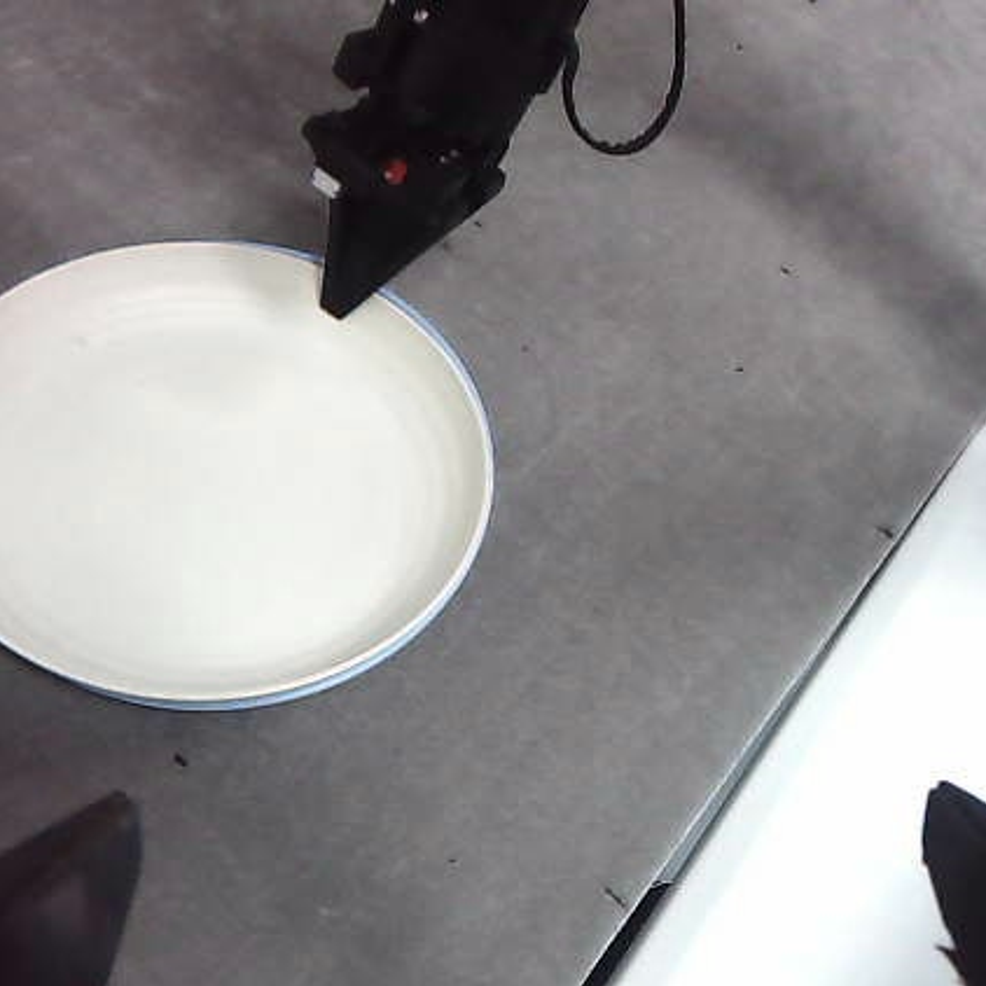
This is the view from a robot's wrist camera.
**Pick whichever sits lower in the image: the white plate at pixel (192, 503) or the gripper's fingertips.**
In the image, the gripper's fingertips appear lower than the white plate at pixel (192, 503).

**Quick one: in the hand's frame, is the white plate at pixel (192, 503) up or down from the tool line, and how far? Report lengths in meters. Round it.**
You'd move 0.05 m down.

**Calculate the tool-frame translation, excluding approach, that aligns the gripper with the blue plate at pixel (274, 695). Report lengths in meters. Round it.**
The gripper should go 0.09 m left and 0.10 m down.

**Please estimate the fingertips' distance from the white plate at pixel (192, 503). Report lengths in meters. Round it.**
Estimated at 0.32 m.

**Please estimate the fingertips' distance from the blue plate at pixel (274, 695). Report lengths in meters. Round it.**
Estimated at 0.26 m.

